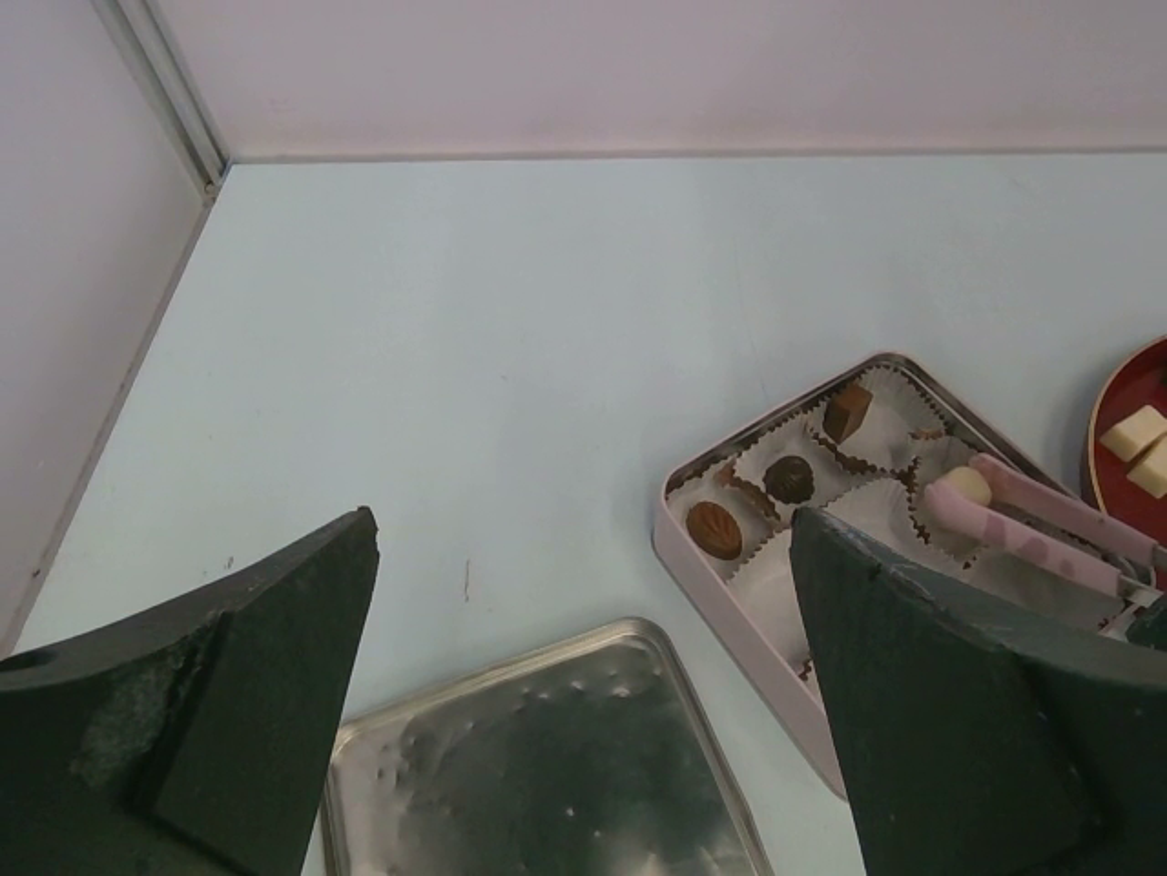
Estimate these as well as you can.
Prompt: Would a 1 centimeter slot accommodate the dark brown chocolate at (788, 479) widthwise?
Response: no

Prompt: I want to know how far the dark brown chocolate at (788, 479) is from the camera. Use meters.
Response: 0.410 meters

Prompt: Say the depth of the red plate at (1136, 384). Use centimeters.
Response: 45.9 centimeters

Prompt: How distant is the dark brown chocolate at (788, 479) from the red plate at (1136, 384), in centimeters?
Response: 25.4 centimeters

